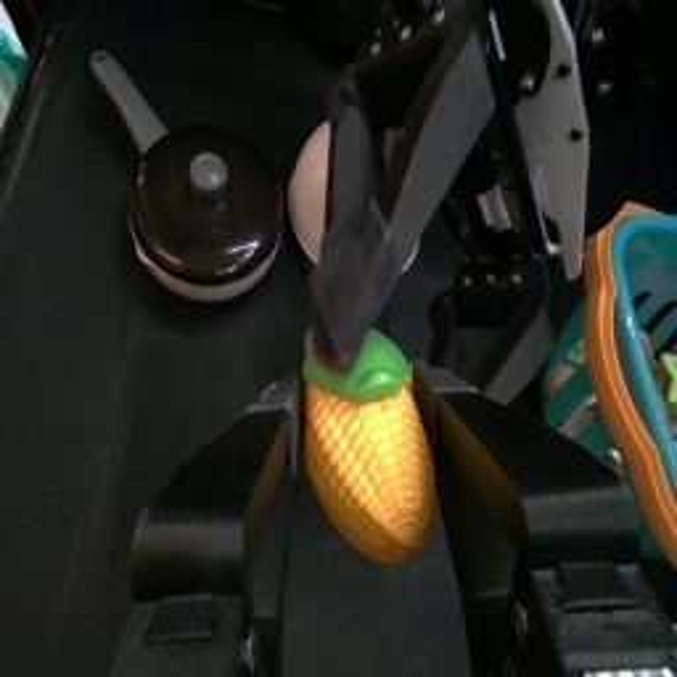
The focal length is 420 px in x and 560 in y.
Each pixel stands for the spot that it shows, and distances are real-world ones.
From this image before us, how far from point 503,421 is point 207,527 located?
0.068m

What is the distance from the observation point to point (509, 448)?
8.7 centimetres

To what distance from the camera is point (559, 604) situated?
2.69 inches

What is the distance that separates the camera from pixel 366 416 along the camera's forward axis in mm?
119

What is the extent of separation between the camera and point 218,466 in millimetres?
87

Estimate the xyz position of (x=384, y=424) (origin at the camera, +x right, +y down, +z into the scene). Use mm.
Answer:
(12, 19, 118)

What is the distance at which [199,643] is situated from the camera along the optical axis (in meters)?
0.066

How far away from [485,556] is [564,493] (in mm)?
39

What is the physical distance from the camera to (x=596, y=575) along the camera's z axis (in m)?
0.071

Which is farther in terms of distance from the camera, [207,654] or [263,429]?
[263,429]

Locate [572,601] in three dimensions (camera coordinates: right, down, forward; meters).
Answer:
(0.038, 0.033, 0.068)

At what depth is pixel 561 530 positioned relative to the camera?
0.071 metres

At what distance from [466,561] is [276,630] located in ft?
0.162

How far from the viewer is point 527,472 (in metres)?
0.079
